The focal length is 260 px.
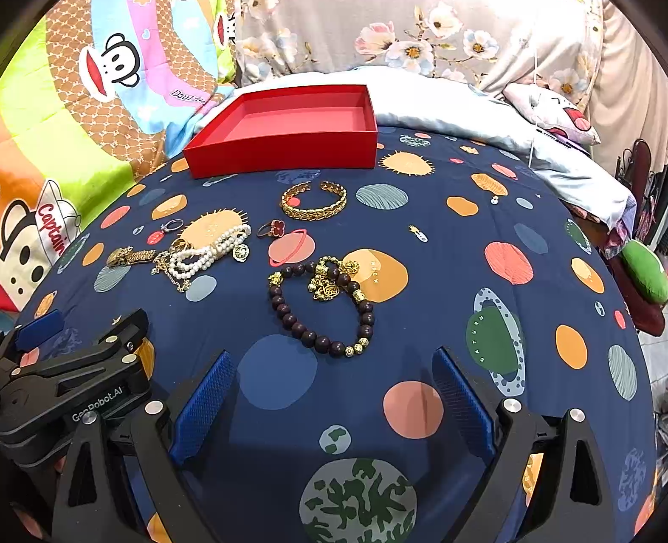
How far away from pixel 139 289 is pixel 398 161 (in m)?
0.31

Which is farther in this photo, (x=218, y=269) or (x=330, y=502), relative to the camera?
(x=218, y=269)

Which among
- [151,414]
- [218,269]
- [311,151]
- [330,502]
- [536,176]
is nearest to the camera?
[151,414]

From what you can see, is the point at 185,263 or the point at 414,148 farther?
the point at 414,148

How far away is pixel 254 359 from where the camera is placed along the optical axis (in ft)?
0.43

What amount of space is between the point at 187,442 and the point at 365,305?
11.3 cm

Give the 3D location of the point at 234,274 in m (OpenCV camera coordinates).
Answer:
(-0.070, 0.002, 0.176)

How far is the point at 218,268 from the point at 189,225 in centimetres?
8.1

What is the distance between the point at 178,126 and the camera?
420mm

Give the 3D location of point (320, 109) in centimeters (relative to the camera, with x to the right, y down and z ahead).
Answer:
(-2.4, -30.1, 42.4)

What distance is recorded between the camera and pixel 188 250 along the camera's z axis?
177 mm

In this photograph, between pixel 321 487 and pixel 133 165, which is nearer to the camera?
pixel 321 487

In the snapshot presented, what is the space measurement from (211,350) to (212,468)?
67 mm

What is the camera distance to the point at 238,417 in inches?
4.25

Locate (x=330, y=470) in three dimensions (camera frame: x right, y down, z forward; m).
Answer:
(-0.001, 0.086, 0.091)

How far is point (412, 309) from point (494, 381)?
0.215 feet

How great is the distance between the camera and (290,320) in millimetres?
142

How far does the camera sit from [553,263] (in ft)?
0.58

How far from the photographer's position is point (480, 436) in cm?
6.1

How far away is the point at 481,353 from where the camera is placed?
0.13 meters

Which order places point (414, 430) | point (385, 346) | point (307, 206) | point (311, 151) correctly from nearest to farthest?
point (414, 430)
point (385, 346)
point (307, 206)
point (311, 151)

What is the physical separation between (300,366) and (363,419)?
42 millimetres

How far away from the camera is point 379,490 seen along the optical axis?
0.271 ft
